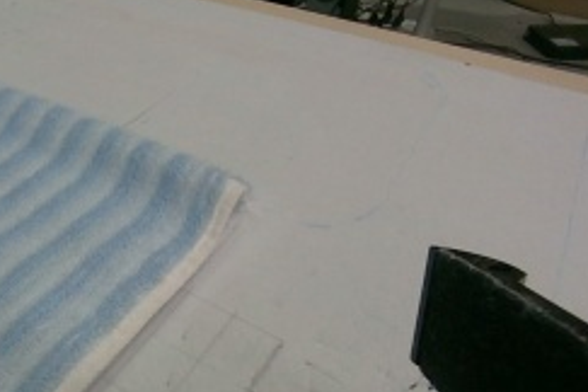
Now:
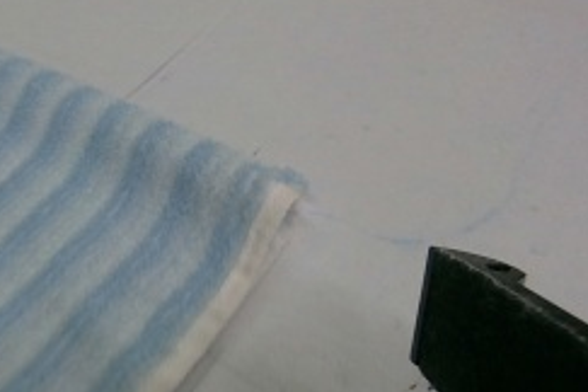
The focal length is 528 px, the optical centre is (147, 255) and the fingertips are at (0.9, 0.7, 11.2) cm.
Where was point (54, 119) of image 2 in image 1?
[67, 138]
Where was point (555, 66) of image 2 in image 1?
[415, 126]
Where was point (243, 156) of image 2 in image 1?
[208, 162]
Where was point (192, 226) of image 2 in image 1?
[173, 207]
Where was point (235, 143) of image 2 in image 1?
[202, 156]
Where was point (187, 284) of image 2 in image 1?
[169, 244]
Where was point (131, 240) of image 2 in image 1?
[129, 218]
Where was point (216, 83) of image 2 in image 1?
[188, 118]
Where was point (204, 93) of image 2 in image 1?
[179, 124]
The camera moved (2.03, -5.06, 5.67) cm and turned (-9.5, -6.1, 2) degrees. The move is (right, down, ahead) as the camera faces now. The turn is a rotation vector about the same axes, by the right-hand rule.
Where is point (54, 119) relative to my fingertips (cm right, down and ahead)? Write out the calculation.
In image 1: (67, 138)
Lens distortion: small
With the camera's turn undone = (67, 138) rotated by (9.5, 6.1, -2) degrees = (116, 46)
Shift in y = 46 - 119 = -73 px
Pixels from centre = 46 - 255 = -209 px
Depth = (focal length * move down - pixels from centre * move ahead) / shift = (528 * (-5.06) - (-209) * 5.67) / (-73) = (-2671.68 - (-1185.03)) / (-73) = -1486.65 / (-73) = 20.4 cm
Right of the camera = (x - centre x) * depth / focal length = (54 - 147) * 20.4 / 528 = -3.6 cm
Down from the camera = (y - centre y) * depth / focal length = (119 - 255) * 20.4 / 528 = -5.3 cm
From the fingertips = (right, down, depth) - fingertips = (-3.6, -5.3, 20.4) - (0.9, 0.7, 11.2) = (-4.5, -6.0, 9.2) cm
Between the fingers? no
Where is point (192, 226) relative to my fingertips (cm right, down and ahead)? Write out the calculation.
In image 1: (173, 207)
Lens distortion: small
With the camera's turn undone = (173, 207) rotated by (9.5, 6.1, -2) degrees = (228, 113)
Shift in y = 113 - 226 = -113 px
Pixels from centre = 113 - 255 = -142 px
Depth = (focal length * move down - pixels from centre * move ahead) / shift = (528 * (-5.06) - (-142) * 5.67) / (-113) = (-2671.68 - (-805.14)) / (-113) = -1866.54 / (-113) = 16.5 cm
Right of the camera = (x - centre x) * depth / focal length = (192 - 147) * 16.5 / 528 = 1.4 cm
Down from the camera = (y - centre y) * depth / focal length = (226 - 255) * 16.5 / 528 = -0.9 cm
From the fingertips = (right, down, depth) - fingertips = (1.4, -0.9, 16.5) - (0.9, 0.7, 11.2) = (0.5, -1.6, 5.3) cm
Between the fingers? no
